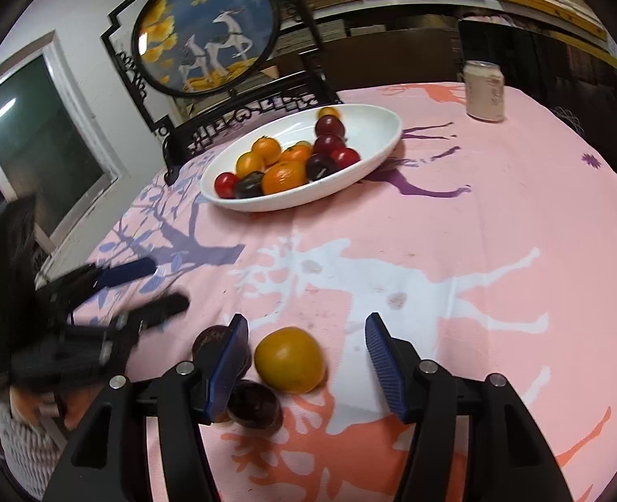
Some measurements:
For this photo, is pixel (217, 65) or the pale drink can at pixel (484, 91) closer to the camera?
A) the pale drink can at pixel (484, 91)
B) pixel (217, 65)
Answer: A
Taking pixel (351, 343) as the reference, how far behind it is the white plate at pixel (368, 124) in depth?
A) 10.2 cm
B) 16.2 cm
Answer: B
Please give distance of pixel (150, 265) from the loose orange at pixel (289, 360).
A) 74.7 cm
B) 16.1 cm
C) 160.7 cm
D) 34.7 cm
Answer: B
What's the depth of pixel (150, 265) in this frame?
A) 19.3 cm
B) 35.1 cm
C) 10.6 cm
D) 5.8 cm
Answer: A
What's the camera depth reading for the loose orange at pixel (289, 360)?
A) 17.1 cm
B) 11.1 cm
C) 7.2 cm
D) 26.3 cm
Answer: B
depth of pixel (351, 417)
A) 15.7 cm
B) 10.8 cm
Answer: B
